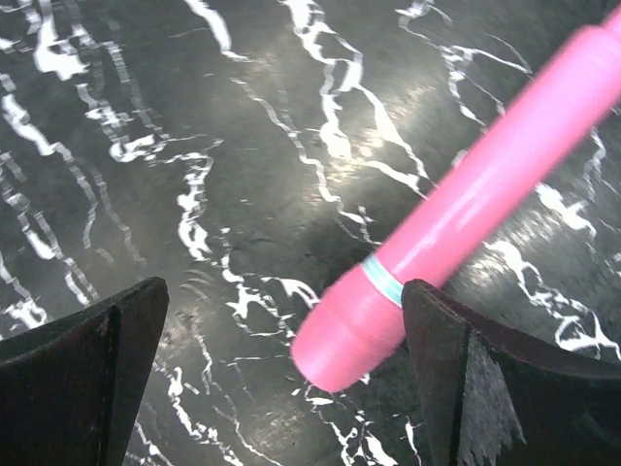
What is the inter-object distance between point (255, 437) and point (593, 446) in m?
0.25

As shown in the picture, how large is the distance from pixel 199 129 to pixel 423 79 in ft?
0.42

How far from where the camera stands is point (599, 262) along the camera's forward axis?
0.20m

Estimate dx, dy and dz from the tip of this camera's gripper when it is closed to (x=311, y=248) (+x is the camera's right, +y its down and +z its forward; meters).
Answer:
(0.011, -0.010, 0.094)

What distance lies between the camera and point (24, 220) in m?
0.30

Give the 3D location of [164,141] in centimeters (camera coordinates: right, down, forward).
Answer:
(-9.0, -5.6, 25.8)

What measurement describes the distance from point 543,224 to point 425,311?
0.12 meters

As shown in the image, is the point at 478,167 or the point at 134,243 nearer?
the point at 478,167

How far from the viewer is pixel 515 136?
17.5 cm

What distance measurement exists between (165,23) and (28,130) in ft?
0.41

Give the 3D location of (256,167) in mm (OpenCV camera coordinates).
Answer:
(-31, -38, 244)

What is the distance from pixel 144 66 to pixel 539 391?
0.869 ft

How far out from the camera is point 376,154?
0.23 metres

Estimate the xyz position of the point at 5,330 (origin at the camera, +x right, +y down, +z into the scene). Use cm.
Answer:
(-23.7, 7.6, 31.8)

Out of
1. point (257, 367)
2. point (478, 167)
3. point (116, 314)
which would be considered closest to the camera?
point (116, 314)

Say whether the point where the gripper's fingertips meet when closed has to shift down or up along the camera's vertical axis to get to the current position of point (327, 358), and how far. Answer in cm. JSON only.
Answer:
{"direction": "down", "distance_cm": 4.0}

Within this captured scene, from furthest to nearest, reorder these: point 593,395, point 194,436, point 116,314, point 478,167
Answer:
1. point 194,436
2. point 478,167
3. point 116,314
4. point 593,395

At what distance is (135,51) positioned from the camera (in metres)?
0.25

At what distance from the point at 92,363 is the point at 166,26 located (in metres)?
0.22

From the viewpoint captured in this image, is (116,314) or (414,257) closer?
(116,314)

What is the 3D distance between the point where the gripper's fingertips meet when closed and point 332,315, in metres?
0.05

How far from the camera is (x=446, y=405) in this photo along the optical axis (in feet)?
0.34

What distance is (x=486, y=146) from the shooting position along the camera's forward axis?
0.592 ft

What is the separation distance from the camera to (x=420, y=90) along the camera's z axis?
21.4cm

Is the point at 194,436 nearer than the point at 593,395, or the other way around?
the point at 593,395

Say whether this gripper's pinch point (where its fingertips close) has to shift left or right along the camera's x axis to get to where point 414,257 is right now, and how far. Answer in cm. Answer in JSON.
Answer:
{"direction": "right", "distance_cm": 5.5}

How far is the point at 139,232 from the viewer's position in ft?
0.89
